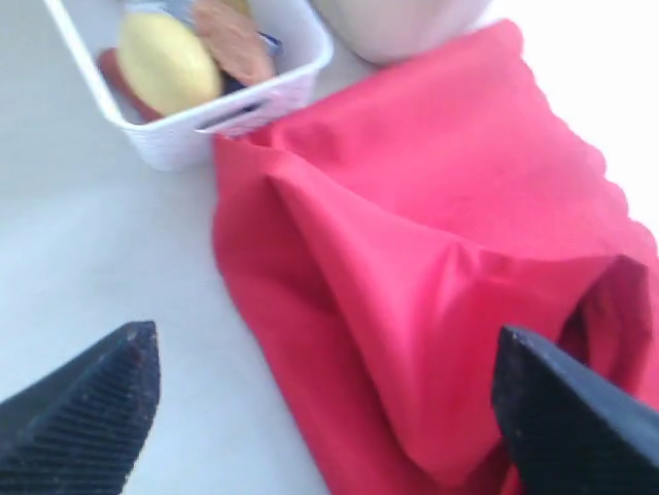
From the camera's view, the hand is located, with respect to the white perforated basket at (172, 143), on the right.
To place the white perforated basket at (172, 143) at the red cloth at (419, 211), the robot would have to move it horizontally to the right in the image.
